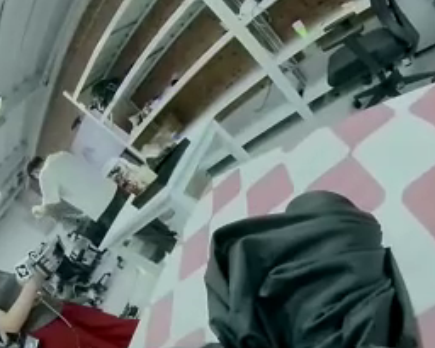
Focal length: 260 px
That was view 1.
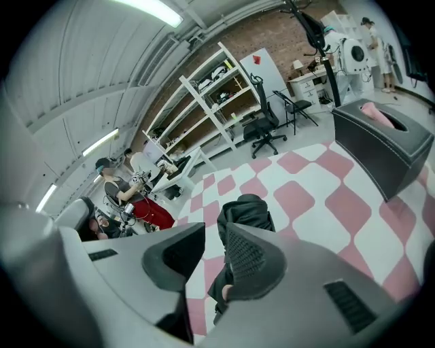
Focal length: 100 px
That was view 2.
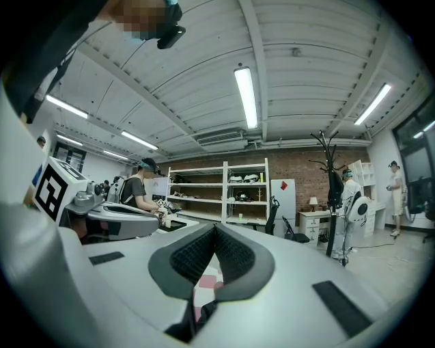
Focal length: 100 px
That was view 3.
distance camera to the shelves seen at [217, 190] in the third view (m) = 3.19
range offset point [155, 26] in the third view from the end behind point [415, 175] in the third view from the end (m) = 2.71
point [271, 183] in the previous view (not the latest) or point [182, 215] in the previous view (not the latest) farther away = point [182, 215] in the previous view (not the latest)
